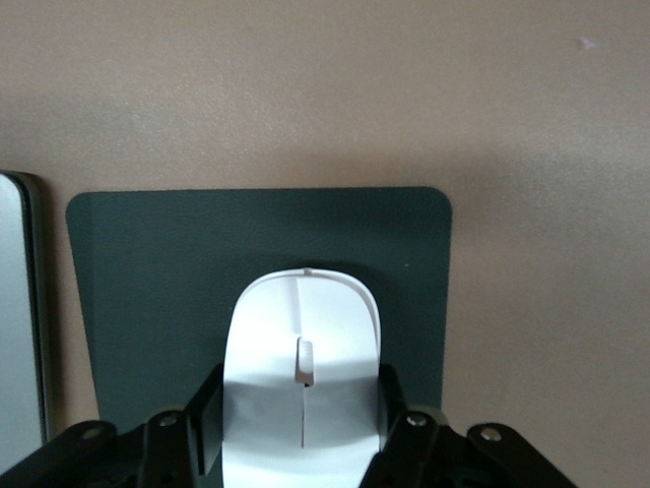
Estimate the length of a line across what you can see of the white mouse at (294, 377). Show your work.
True size ≈ 5.5 cm
Opposite edges: (223, 377), (376, 379)
Size in pixels = √((376 - 223)² + (379 - 377)²) = 153 px
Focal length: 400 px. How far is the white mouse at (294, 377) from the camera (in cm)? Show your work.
Depth = focal length × true size / size in pixels = 400 × 5.5 / 153 = 14.4 cm
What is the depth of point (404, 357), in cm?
17.6
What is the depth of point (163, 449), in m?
0.097
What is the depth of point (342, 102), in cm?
15.4
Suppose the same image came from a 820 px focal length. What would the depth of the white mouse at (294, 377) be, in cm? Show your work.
Depth = focal length × true size / size in pixels = 820 × 5.5 / 153 = 29.5 cm
